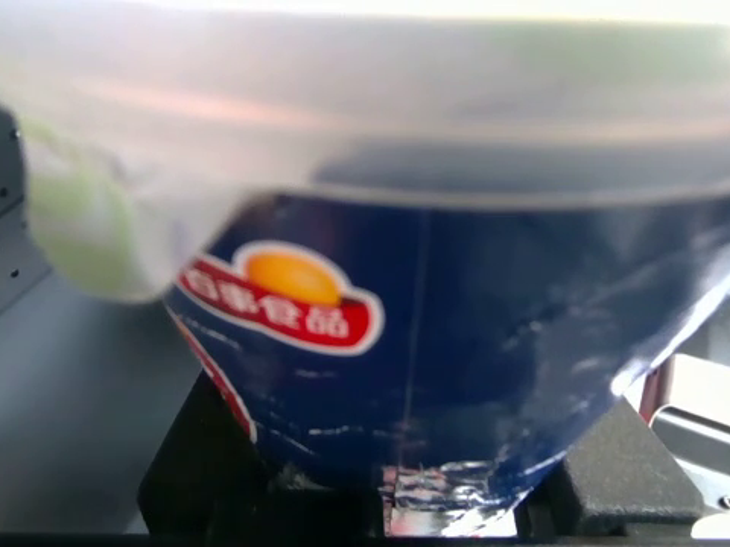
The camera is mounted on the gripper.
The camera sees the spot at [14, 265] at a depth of 30 centimeters.
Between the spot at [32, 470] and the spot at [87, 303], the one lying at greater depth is the spot at [87, 303].
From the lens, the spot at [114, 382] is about 28 centimeters away.
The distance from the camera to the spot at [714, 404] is 38 centimeters.
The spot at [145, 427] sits 26 centimeters from the camera.
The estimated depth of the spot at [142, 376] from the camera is 28 centimeters.
